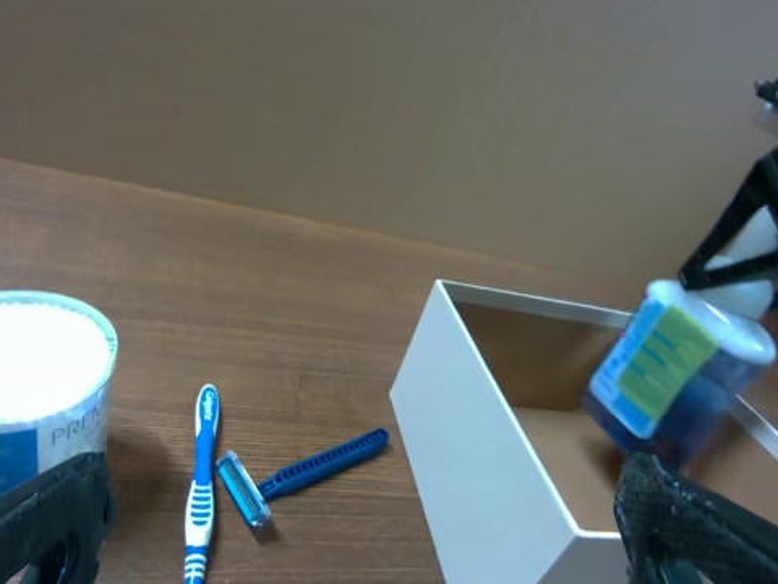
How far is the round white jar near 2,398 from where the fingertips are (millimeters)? approx. 174mm
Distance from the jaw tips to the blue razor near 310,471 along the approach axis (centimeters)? approx. 15.3cm
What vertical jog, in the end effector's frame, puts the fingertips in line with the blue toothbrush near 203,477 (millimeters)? 134mm down
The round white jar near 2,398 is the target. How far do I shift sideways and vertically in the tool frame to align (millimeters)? 140mm left, then 51mm down
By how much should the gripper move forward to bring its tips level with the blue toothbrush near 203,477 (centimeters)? approx. 13.3cm
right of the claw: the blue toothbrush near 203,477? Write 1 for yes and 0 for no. 0
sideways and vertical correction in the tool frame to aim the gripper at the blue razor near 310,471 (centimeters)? 3.3cm left, then 15.0cm down
